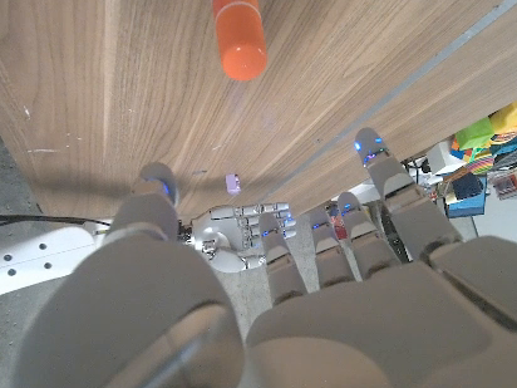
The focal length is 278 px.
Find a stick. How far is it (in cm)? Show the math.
Location: (234, 23)
Opposite edges: (215, 28), (261, 22)
Size in the image = sqrt((261 - 215)^2 + (28 - 22)^2) = 46 px
Real size: about 2.5 cm
Distance from the camera = focal length * real size / size in the image = 278 * 2.5 / 46 = 15.1 cm
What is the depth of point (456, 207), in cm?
143.3
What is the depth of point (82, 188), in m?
0.502
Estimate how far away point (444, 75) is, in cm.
38.3
